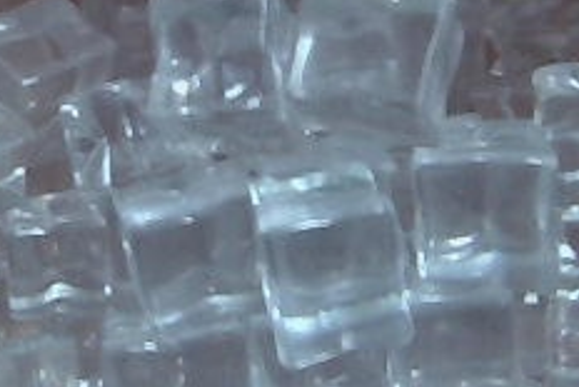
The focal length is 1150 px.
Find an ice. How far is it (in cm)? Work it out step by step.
Position in the image: (333, 278)
Opposite edges: (321, 161), (342, 349)
Span in the image = sqrt((342 - 321)^2 + (349 - 161)^2) = 189 px
Real span: about 3.3 cm
Distance = focal length * real span / span in the image = 1150 * 3.3 / 189 = 20.1 cm
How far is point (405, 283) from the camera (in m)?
0.195
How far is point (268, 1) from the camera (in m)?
0.186
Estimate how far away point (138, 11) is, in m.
0.199
